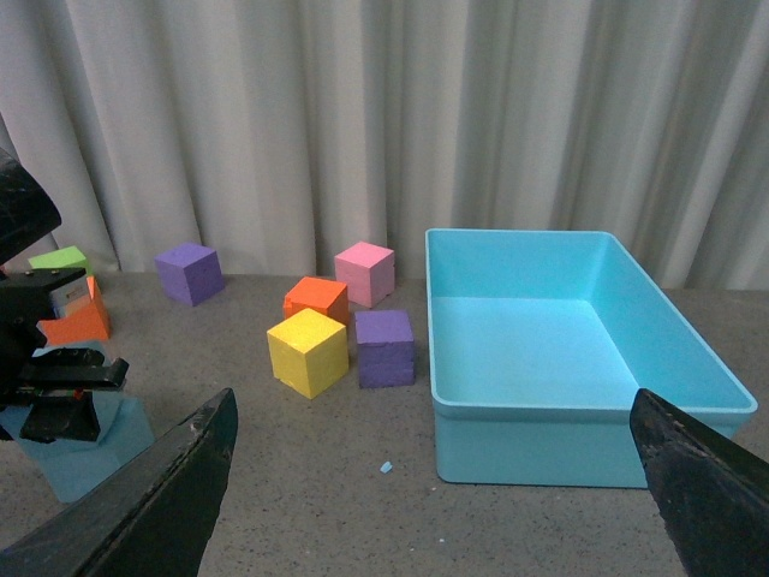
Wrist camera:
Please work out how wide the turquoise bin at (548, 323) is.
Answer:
27.9 cm
